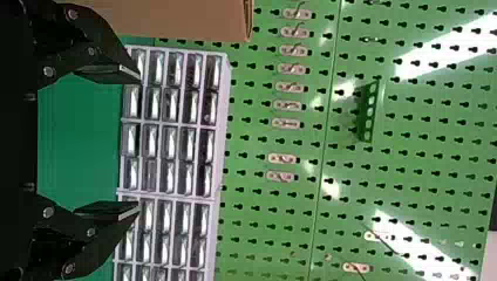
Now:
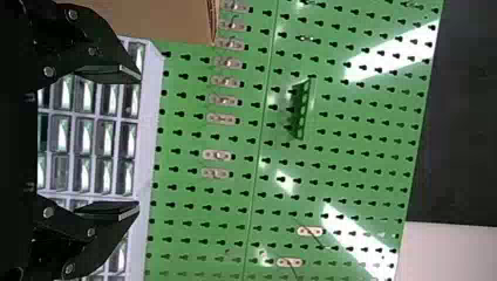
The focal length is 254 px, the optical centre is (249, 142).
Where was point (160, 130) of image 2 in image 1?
[228, 136]
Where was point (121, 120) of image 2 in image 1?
[200, 127]
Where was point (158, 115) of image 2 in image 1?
[227, 121]
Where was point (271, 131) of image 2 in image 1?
[335, 134]
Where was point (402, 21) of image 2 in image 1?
[480, 12]
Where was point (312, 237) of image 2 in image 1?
[380, 242]
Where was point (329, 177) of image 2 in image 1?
[398, 180]
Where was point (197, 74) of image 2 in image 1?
[262, 81]
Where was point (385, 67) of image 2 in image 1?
[459, 63]
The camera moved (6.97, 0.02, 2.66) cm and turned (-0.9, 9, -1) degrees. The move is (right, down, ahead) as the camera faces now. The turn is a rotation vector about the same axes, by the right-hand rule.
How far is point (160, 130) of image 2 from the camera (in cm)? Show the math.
In image 1: (228, 136)
Lens distortion: small
With the camera's turn undone = (228, 136) rotated by (0.9, -9, 1) degrees = (187, 131)
Parallax in x = 187 - 160 = 27 px
Pixels from centre = 187 - 249 = -62 px
Depth = (focal length · move right - pixels from centre · move ahead) / parallax = (254 · 6.97 - (-62) · 2.66) / 27 = (1770.38 - (-164.92)) / 27 = 1935.3 / 27 = 71.7 cm
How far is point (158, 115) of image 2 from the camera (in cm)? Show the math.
In image 1: (227, 121)
Lens distortion: small
With the camera's turn undone = (227, 121) rotated by (0.9, -9, 1) degrees = (186, 116)
Parallax in x = 186 - 158 = 28 px
Pixels from centre = 186 - 249 = -63 px
Depth = (focal length · move right - pixels from centre · move ahead) / parallax = (254 · 6.97 - (-63) · 2.66) / 28 = (1770.38 - (-167.58)) / 28 = 1937.96 / 28 = 69.2 cm
